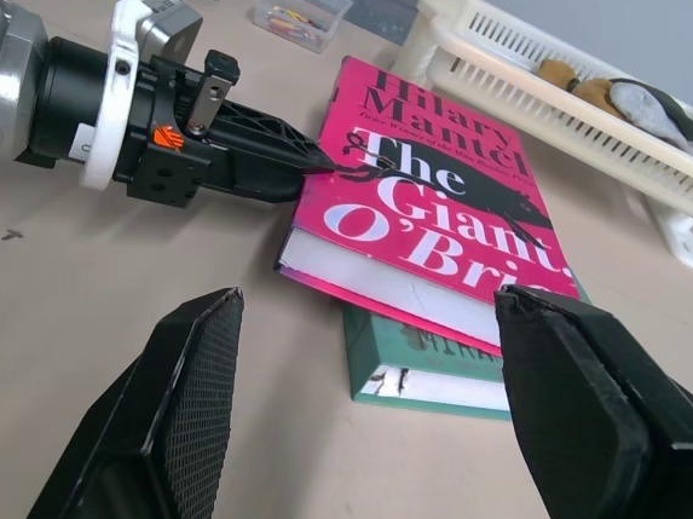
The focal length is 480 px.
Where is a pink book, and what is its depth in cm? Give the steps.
Pixel: (431, 218)
Edges: (334, 173), (566, 264)
Apparent span = sqrt((566 - 334)^2 + (264 - 173)^2) = 249 px
True span: about 14.4 cm
Distance from the camera = focal length * true span / apparent span = 480 * 14.4 / 249 = 27.8 cm
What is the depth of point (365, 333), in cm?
23.1
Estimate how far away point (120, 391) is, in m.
0.07
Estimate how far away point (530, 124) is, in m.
0.43
